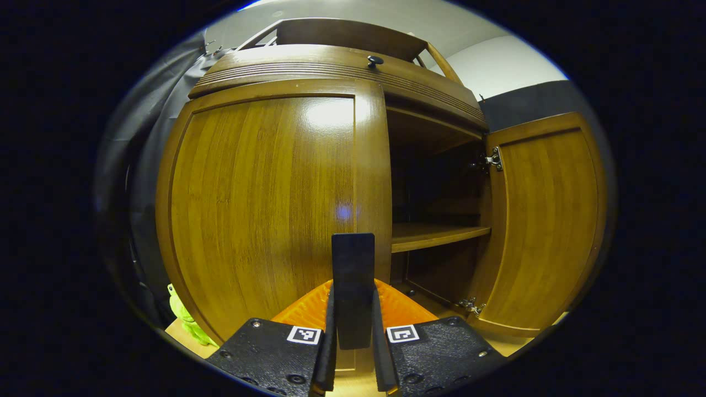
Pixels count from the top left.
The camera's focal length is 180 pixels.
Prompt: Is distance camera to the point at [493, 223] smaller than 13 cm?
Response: No

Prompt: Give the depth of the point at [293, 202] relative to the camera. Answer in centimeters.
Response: Approx. 15.5 cm

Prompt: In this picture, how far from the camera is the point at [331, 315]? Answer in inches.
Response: Approx. 3.4 in

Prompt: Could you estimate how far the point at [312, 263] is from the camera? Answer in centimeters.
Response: Approx. 15.5 cm

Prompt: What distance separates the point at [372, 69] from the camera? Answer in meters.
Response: Approx. 0.196 m

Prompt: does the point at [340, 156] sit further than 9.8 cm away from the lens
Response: Yes

